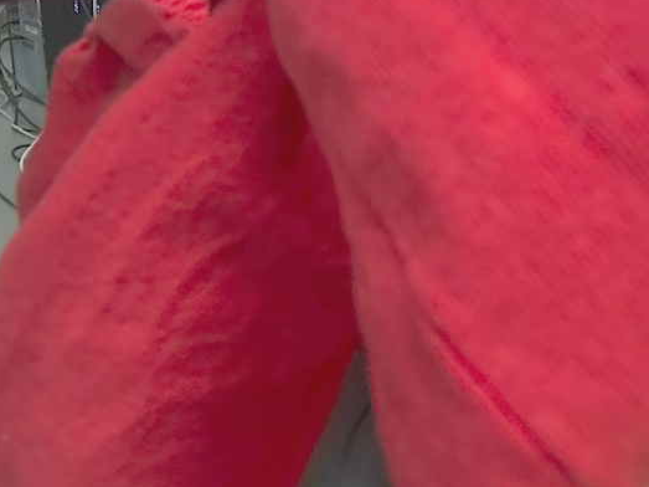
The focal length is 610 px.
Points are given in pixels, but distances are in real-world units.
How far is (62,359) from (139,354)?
11 mm

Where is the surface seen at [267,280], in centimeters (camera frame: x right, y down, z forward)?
(-0.8, 0.5, 9.4)

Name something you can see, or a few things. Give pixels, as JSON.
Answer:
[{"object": "fabric", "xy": [525, 106]}]

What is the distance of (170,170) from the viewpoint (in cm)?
8.8

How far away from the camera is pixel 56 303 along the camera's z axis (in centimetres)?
9.4

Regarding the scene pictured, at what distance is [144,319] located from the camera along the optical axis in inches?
3.64

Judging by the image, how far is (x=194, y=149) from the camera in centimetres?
8.7

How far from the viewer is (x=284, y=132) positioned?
0.09 m

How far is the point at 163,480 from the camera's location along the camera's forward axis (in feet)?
0.33

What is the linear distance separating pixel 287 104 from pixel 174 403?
0.05 metres

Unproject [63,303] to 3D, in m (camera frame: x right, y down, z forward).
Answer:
(-0.036, 0.008, 0.094)

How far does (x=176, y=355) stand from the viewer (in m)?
0.09

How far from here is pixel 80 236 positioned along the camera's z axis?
92mm
